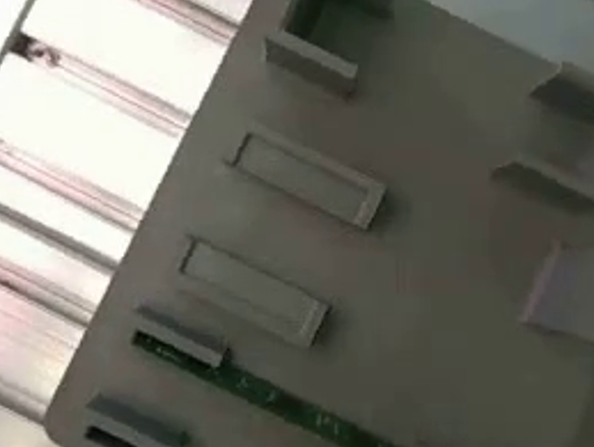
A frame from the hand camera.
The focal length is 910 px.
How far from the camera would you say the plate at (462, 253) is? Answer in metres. 0.335 metres.
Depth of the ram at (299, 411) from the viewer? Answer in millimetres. 330 millimetres.
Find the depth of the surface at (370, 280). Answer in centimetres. 33.4 centimetres.
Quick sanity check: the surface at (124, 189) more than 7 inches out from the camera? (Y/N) Y.
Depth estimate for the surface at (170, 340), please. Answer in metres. 0.313 metres.
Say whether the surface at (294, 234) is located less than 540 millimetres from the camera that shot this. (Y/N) Y.
